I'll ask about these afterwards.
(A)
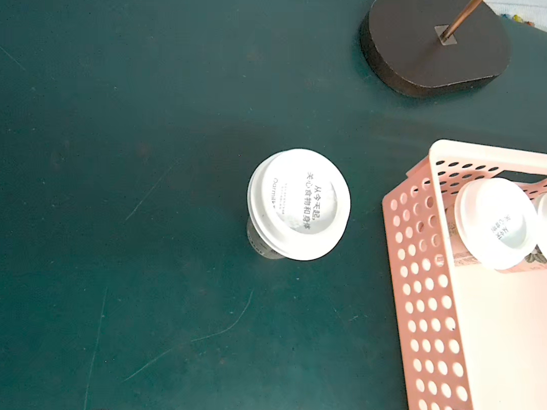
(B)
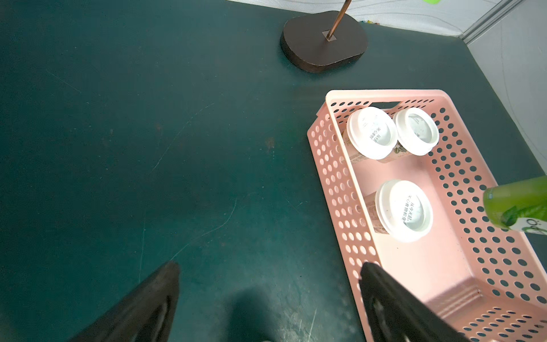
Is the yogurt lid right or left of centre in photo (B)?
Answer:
right
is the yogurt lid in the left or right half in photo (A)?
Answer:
right
